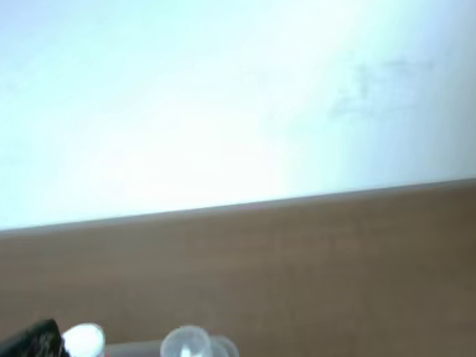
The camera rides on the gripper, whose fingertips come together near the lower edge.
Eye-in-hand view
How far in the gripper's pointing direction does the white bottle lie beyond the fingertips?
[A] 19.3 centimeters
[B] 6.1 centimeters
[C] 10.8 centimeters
[C]
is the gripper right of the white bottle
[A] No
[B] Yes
[B]
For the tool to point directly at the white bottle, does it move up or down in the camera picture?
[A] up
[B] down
[B]
